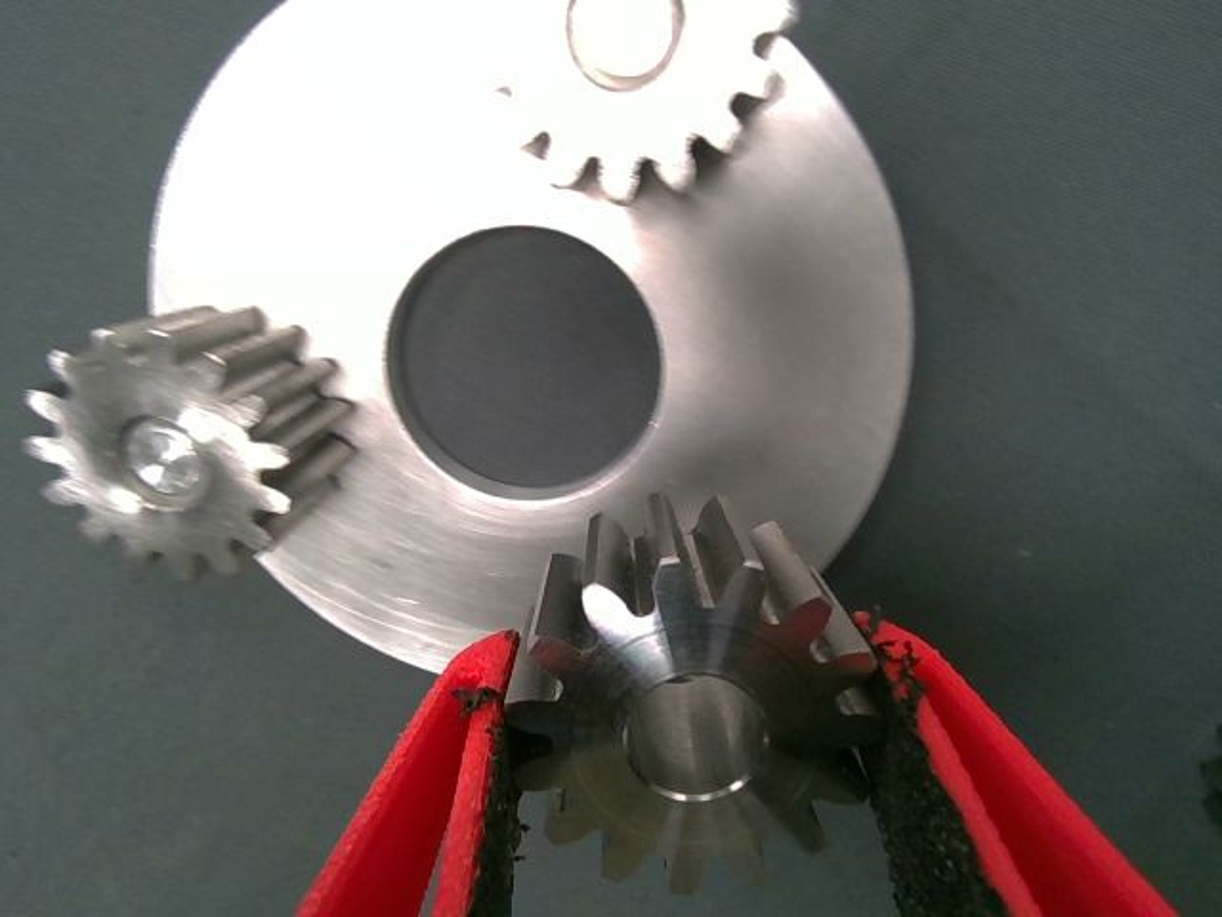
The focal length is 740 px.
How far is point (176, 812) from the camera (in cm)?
18.0
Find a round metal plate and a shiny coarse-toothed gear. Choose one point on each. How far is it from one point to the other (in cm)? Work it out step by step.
Round metal plate: at (346, 148), depth ≈ 12.5 cm
Shiny coarse-toothed gear: at (193, 444), depth ≈ 11.4 cm
Offset in the image plane ≈ 5.5 cm
Depth offset = 12.5 − 11.4 = 1.1 cm
Distance = √(offset in the image plane² + depth offset²) = √(5.5² + 1.1²) = 5.6 cm
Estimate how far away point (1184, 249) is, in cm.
13.2
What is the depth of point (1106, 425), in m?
0.142
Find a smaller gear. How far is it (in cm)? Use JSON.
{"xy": [625, 81], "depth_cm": 9.7}
